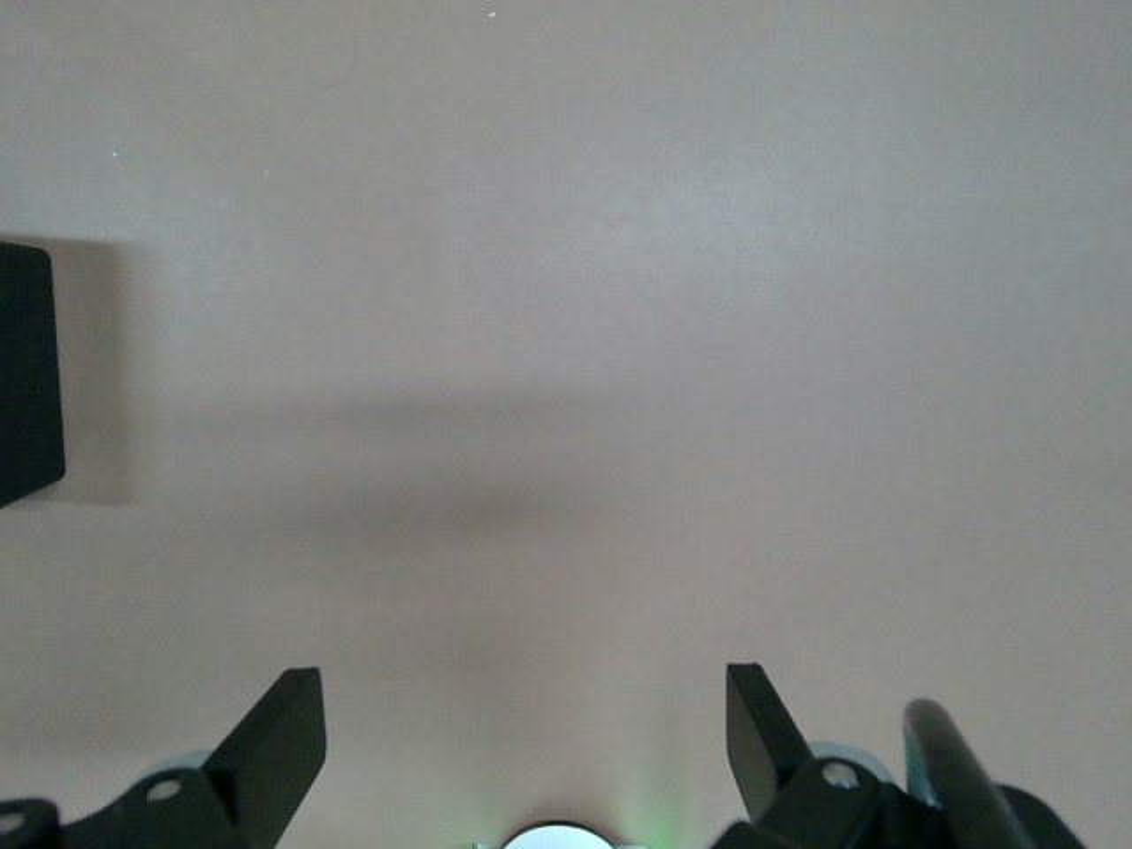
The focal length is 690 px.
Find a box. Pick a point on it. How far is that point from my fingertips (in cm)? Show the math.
Where the fingertips would meet: pixel (525, 676), depth ≈ 16.4 cm
Box: pixel (27, 372), depth ≈ 59.6 cm
Ahead = object depth − fingertip depth = 59.6 − 16.4 = 43.2 cm
Right of the fingertips ≈ -46.7 cm
Down from the fingertips ≈ -10.8 cm
Distance = √(ahead² + right² + down²) = √(43.2² + (-46.7)² + (-10.8)²) = 64.5 cm
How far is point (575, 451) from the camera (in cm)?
64.2
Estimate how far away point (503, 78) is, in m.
0.58
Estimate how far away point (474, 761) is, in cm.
71.3
